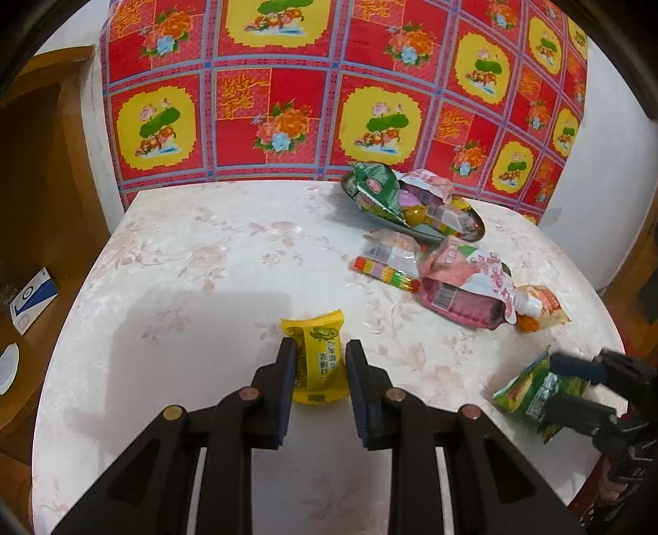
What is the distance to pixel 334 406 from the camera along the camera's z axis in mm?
113

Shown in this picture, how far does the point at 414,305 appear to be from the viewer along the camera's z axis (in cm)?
16.6

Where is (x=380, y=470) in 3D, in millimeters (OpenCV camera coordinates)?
(29, 88, 90)

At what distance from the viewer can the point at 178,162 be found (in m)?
0.263

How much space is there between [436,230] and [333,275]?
5.40 inches

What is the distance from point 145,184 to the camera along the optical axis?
26.8cm

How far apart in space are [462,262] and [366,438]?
5.66 inches

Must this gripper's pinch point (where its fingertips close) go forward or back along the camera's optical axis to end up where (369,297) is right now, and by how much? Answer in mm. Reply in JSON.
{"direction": "forward", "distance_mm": 36}

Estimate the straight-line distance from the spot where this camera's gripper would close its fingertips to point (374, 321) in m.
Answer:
0.043

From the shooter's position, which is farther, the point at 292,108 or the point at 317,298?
the point at 292,108

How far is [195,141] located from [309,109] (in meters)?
0.145

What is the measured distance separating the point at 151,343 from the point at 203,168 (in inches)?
9.66

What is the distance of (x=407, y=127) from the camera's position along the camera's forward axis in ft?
0.928

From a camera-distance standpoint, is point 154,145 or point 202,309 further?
point 154,145

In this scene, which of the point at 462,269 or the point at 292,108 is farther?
the point at 292,108

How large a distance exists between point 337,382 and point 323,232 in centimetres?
13.8

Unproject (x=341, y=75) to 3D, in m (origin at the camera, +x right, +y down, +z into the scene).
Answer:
(0.028, -0.242, 0.224)

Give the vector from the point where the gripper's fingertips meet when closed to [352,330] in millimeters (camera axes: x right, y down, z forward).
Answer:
(20, -5, 16)

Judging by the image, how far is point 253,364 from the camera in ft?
0.406

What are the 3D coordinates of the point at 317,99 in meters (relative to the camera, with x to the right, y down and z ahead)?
(-0.001, -0.216, 0.244)

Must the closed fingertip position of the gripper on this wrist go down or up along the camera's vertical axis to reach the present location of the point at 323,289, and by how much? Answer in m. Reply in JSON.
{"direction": "up", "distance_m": 0.029}

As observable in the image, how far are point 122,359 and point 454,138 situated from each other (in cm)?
45.4

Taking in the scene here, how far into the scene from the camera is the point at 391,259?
0.175 m

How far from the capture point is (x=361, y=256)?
181 millimetres

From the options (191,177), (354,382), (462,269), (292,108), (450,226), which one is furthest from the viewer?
(191,177)

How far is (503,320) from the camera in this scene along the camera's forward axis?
5.23 inches

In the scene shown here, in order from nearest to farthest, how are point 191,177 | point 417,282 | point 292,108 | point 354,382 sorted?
point 354,382
point 417,282
point 292,108
point 191,177
